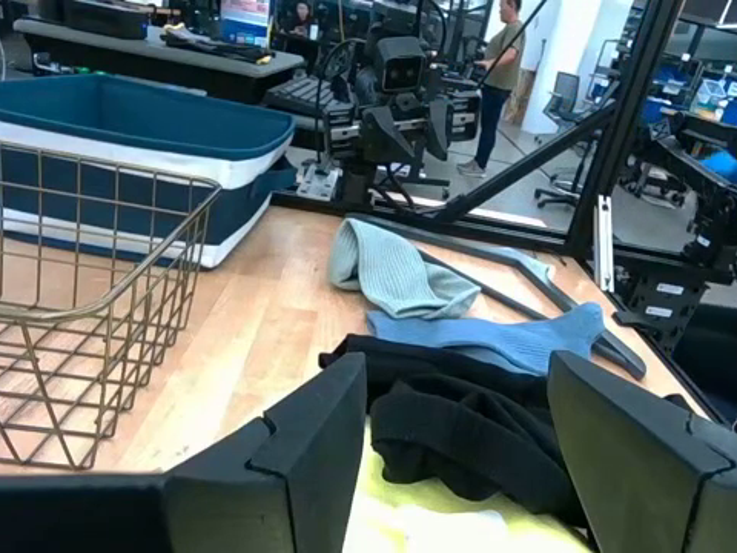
1. Compute the depth of the spot at pixel (x=376, y=203) in camera coordinates. [cm] No need to be exact.
I'd say 78 cm.
2. Compute the depth of the spot at pixel (x=181, y=364) in camera coordinates. [cm] No need to be exact.
I'd say 39 cm.
3. Compute the depth of the spot at pixel (x=79, y=255) in camera coordinates. [cm] No need to be exact.
I'd say 51 cm.
4. Compute the depth of the spot at pixel (x=191, y=197) in camera coordinates. [cm] No need to be exact.
I'd say 47 cm.
5. Compute the depth of the spot at pixel (x=653, y=306) in camera coordinates. [cm] No need to be exact.
I'd say 79 cm.
6. Compute the depth of the spot at pixel (x=482, y=466) in camera coordinates. [cm] No need to be exact.
I'd say 20 cm.
7. Judging from the image, how far is the spot at pixel (x=79, y=255) from the spot at pixel (x=653, y=306)? [cm] No need to be exact.
Roughly 81 cm.
8. Need depth of the spot at pixel (x=395, y=102) from the camera. [cm] No need to be exact.
55 cm.
